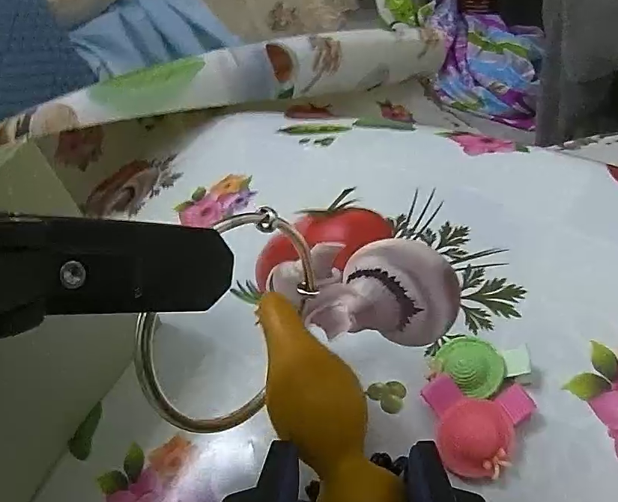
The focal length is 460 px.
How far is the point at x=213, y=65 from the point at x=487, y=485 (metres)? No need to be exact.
0.37 m

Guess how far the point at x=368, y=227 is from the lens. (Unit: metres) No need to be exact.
0.21 m

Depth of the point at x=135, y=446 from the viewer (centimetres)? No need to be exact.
16 cm

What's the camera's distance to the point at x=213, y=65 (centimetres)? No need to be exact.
37 cm

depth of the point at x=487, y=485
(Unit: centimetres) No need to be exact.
12 cm

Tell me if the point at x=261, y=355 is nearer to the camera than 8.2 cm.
no

